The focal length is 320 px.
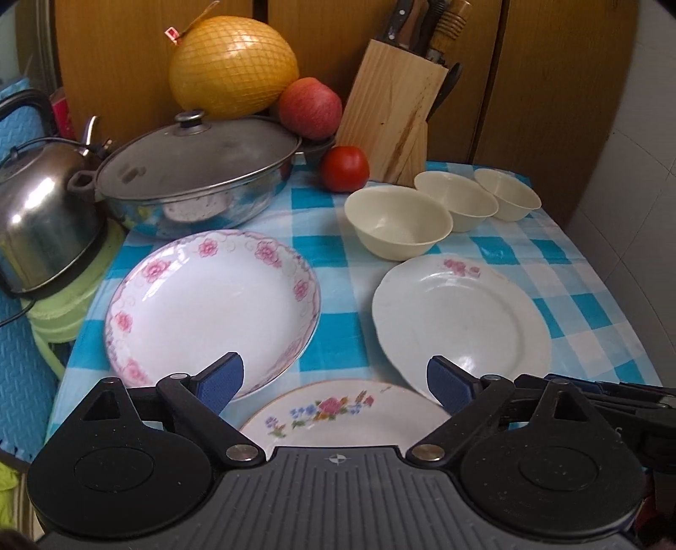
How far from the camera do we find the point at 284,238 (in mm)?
355

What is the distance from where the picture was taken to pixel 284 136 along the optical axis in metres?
0.357

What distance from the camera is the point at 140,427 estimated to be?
62mm

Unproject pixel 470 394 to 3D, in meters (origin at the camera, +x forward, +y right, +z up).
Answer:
(0.102, 0.048, -0.039)

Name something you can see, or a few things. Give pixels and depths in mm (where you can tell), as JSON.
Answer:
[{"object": "apple", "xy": [310, 108], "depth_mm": 332}, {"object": "tomato", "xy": [344, 169], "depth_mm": 398}, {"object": "knife block", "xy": [393, 122], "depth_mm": 400}, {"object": "lidded steel pan", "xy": [194, 169], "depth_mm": 280}, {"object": "netted pomelo", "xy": [233, 67], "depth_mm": 277}, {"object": "kettle", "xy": [41, 220]}]

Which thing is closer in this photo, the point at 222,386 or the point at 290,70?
the point at 222,386

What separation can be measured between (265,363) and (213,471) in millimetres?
177

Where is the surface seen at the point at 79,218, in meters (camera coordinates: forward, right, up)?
(0.336, -0.373, 0.099)

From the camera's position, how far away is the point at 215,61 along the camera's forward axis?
0.873ft

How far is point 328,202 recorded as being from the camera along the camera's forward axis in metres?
0.413

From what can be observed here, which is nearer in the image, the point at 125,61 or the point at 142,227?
the point at 142,227

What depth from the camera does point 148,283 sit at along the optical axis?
262 millimetres

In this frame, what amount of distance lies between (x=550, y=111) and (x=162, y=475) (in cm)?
72.5

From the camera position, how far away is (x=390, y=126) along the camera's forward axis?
40.4cm

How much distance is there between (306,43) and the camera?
36.7 centimetres

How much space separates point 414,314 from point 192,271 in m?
0.216

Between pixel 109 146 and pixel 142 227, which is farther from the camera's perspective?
pixel 109 146

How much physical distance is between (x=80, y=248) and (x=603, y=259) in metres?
1.058
